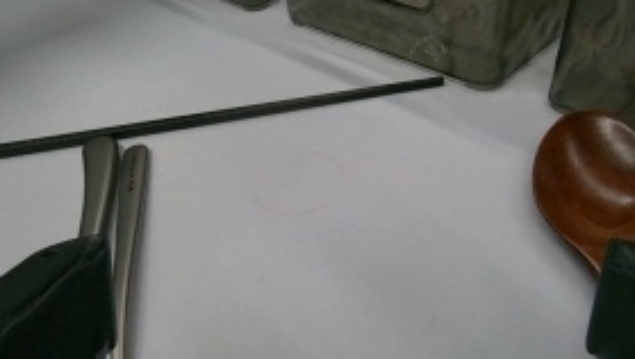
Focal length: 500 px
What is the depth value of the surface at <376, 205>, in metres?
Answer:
0.195 metres.
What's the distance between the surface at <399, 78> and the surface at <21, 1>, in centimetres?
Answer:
36.8 centimetres.
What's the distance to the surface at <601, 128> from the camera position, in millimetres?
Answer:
183 millimetres.
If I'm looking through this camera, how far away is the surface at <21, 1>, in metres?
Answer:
0.437 metres.
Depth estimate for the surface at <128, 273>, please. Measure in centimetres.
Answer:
18.1 centimetres.
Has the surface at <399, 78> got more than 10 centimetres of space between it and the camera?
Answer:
Yes.
